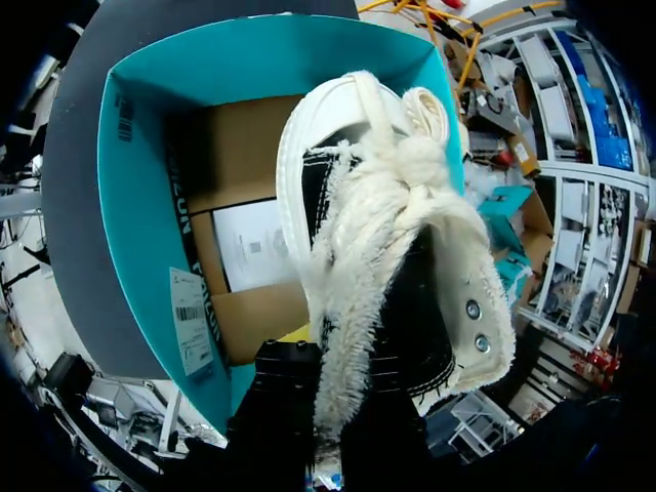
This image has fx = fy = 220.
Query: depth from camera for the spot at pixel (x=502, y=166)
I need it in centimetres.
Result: 113.7
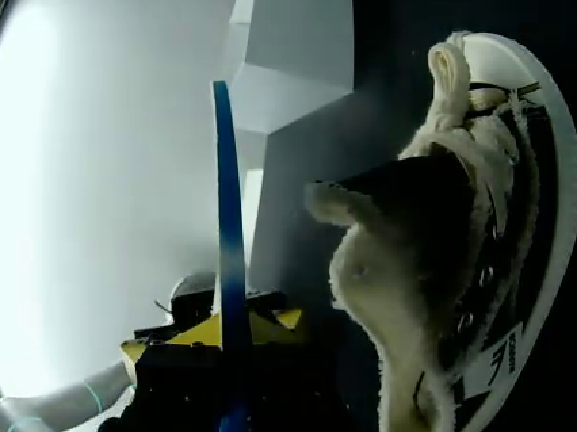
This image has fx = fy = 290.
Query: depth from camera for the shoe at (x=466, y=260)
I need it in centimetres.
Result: 8.4
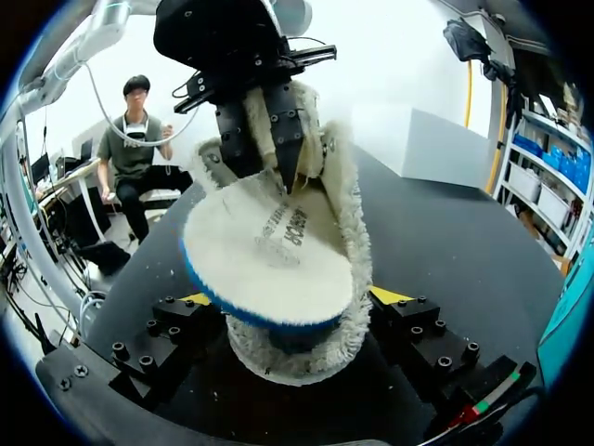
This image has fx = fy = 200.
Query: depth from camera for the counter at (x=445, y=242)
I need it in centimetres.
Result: 17.5
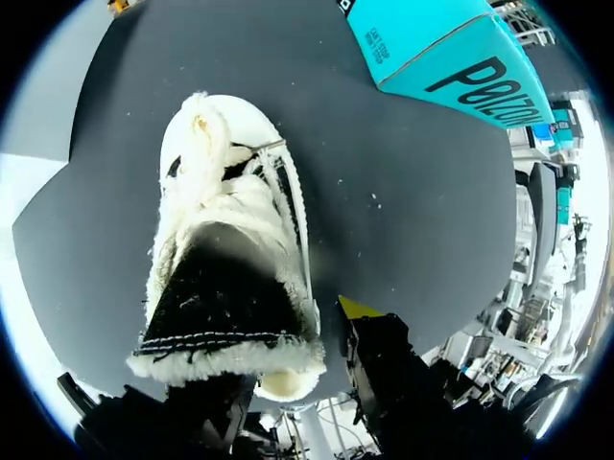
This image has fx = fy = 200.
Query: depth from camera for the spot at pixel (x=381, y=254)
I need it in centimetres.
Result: 19.5
